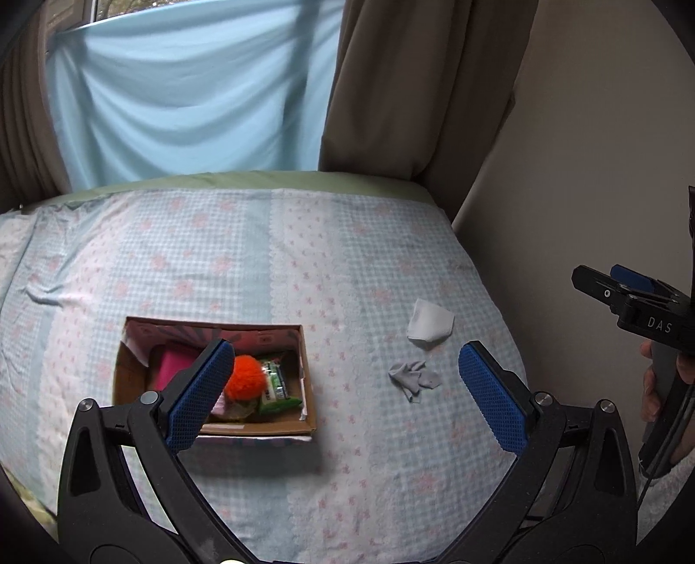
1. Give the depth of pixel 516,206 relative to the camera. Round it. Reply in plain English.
The camera sees pixel 516,206 at a depth of 27 inches.
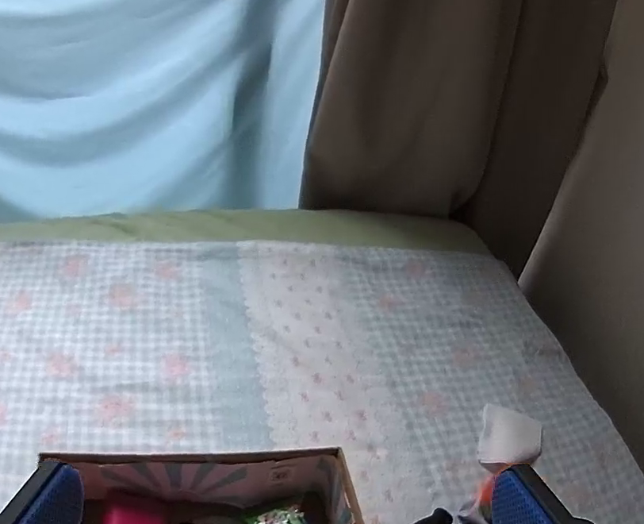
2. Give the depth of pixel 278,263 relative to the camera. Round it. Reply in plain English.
The camera sees pixel 278,263 at a depth of 32 inches.
